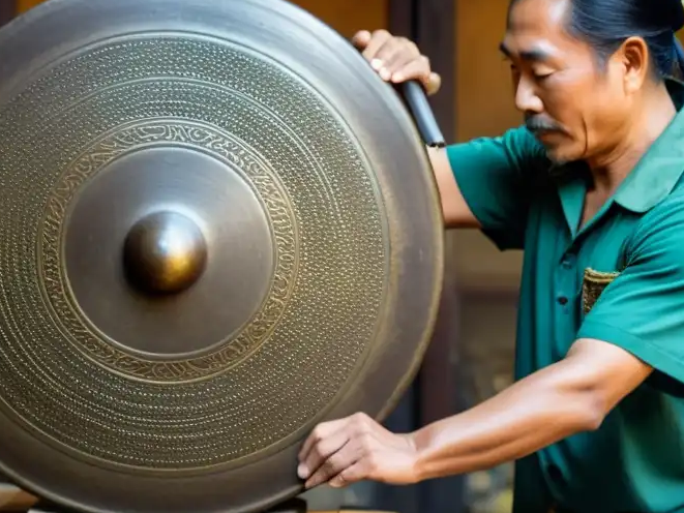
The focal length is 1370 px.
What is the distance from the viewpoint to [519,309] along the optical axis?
2346mm

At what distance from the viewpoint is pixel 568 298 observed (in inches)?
86.6

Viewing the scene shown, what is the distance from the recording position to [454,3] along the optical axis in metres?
3.50

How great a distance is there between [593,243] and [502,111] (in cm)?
144

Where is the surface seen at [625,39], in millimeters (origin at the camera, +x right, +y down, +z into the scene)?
(426, -326, 2065)

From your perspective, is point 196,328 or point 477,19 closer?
point 196,328

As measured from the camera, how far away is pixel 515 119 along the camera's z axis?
356 centimetres

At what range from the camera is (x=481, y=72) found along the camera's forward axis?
140 inches

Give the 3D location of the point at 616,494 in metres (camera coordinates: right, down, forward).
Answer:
(0.42, 0.37, 2.13)

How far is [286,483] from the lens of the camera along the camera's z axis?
1910mm

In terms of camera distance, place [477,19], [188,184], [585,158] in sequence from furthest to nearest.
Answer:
[477,19] → [585,158] → [188,184]

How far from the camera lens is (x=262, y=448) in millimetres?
1902

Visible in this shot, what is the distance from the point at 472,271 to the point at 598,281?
148 cm

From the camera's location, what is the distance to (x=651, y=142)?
216 cm

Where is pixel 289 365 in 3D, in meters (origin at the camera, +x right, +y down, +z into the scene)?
(-0.07, 0.15, 1.89)

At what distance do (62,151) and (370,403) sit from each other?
1.82ft

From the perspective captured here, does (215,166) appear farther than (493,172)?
No

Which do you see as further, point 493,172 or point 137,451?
point 493,172

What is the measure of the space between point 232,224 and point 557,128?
54 centimetres

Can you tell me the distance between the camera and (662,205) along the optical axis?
2.05 metres

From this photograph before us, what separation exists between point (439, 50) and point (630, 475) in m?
1.66

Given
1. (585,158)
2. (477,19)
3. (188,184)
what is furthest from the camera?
(477,19)

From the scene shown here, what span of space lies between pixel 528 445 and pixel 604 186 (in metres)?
0.50
